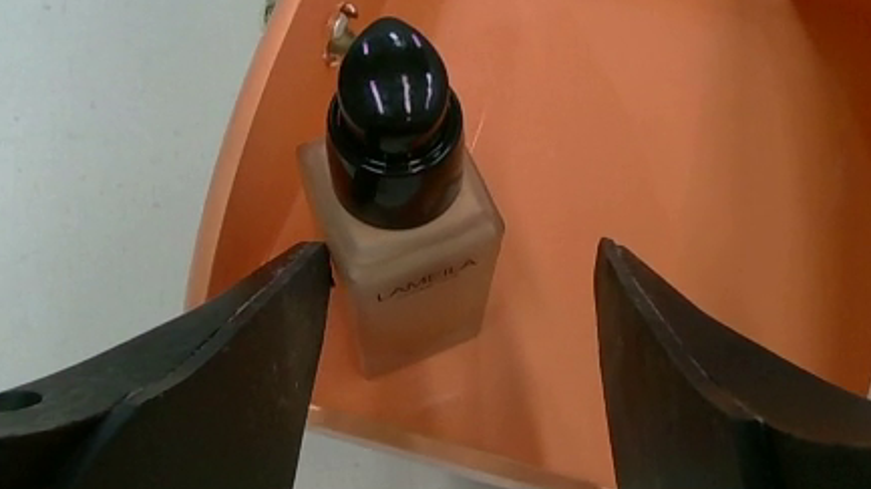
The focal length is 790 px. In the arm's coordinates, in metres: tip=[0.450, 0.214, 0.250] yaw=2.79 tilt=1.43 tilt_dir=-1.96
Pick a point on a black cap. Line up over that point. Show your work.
Black cap: pixel (397, 155)
Spot straight below the gripper: (457, 268)
Error right in the picture ≈ -0.017 m
Error up in the picture ≈ 0.005 m
Picture right, in the arm's axes = (cos(yaw), sin(yaw)) = (cos(2.79), sin(2.79)) = (-0.939, 0.344)
Picture up, in the arm's axes = (-sin(yaw), cos(yaw)) = (-0.344, -0.939)
Move = error right × picture right + error up × picture up = -0.017 × (-0.939, 0.344) + 0.005 × (-0.344, -0.939) = (0.014, -0.011) m
Goal = tip + move = (0.450, 0.214) + (0.014, -0.011) = (0.464, 0.203) m
Distance to move = √(0.014² + (-0.011)²) = 0.018 m
Lined up before moving (within 0.02 m)? 0.018 < 0.02, so yes
